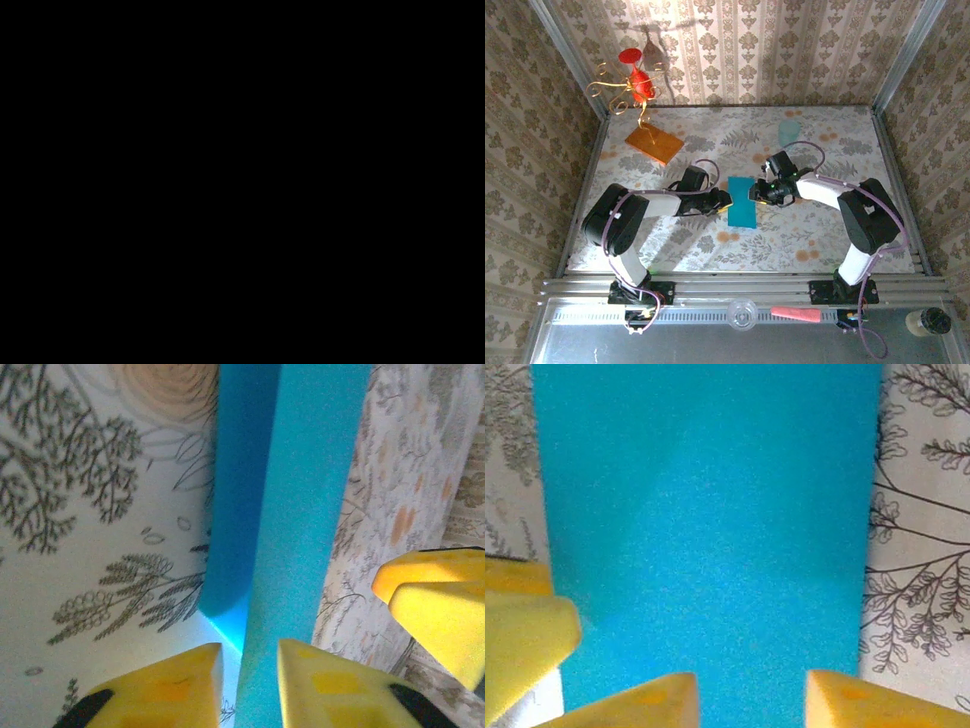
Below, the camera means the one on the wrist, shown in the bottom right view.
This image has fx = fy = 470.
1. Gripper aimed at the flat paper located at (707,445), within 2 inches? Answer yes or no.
Yes.
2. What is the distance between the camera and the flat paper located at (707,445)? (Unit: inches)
5 inches.
